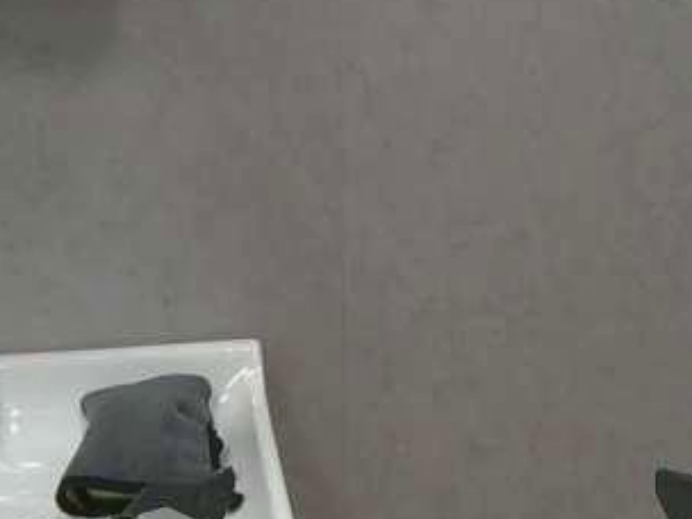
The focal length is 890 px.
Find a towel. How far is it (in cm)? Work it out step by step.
Pixel: (149, 440)
Edges: (80, 441), (227, 452)
Span in the image = sqrt((227 - 80)**2 + (452 - 441)**2) = 147 px
Real span ~ 10.8 cm
Distance from the camera = focal length * real span / span in the image = 890 * 10.8 / 147 = 65.4 cm
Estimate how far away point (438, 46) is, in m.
0.79
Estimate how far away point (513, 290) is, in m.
0.86
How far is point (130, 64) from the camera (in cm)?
73.1
